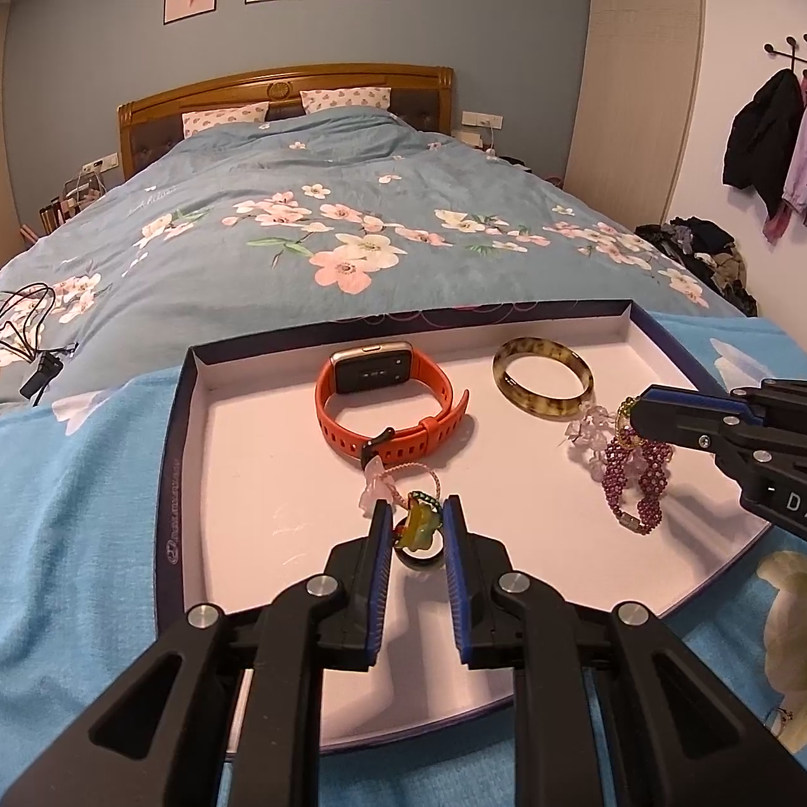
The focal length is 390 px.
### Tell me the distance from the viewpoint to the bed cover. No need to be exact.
The bed cover appears at a camera distance of 52 cm.

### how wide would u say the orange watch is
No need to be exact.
The orange watch measures 7 cm across.

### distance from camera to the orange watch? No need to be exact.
In this image, the depth of the orange watch is roughly 20 cm.

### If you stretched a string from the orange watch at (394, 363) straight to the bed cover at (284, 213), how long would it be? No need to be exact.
The segment joining the orange watch at (394, 363) and the bed cover at (284, 213) has a length of 46 cm.

